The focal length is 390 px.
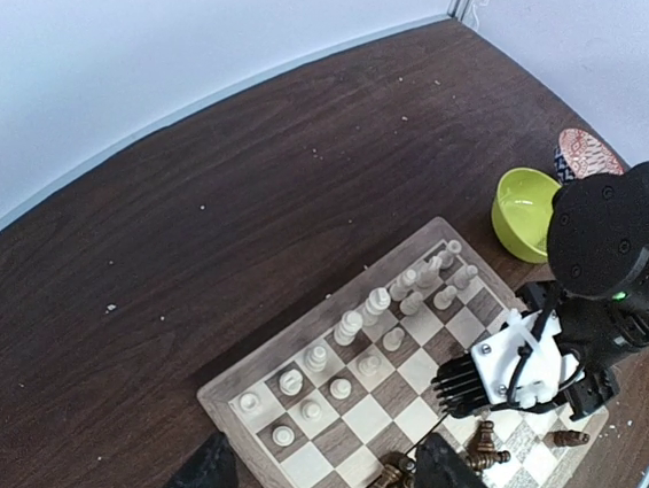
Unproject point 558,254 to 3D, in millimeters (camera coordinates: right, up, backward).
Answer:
(110, -4, -158)

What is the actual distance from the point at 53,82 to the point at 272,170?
0.879ft

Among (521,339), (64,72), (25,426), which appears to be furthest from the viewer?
(64,72)

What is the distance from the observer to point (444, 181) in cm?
44.0

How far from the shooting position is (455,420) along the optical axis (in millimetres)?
290

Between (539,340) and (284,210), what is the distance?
27.5 cm

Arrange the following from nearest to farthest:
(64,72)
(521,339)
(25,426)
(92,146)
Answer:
(521,339)
(25,426)
(64,72)
(92,146)

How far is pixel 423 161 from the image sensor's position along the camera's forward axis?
451 mm

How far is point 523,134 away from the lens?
504mm

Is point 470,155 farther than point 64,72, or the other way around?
point 470,155

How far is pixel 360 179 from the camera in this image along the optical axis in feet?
1.400

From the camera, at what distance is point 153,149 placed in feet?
1.378

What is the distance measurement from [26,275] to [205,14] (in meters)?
0.357

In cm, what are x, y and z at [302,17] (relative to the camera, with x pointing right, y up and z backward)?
(-3.1, 32.1, -48.6)

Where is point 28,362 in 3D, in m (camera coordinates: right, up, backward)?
(-0.291, -0.114, -0.290)

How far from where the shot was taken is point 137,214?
378 mm

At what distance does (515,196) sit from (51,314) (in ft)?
1.724

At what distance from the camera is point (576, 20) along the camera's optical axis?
0.511 metres

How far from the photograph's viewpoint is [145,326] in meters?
0.325

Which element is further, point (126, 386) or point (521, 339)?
point (126, 386)

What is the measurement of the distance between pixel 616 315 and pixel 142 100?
1.681 ft

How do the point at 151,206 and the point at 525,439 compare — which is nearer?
the point at 525,439

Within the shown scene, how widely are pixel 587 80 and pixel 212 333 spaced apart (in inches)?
28.95
